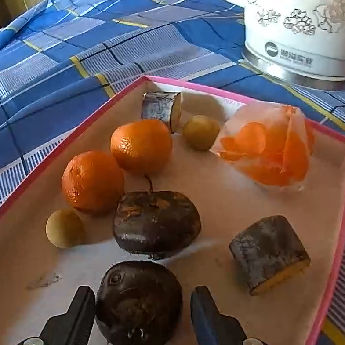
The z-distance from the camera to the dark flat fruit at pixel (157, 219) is 5.1 inches.
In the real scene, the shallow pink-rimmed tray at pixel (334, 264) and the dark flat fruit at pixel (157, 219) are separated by 3.7 inches, point to point.
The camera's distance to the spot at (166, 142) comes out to 6.9 inches.
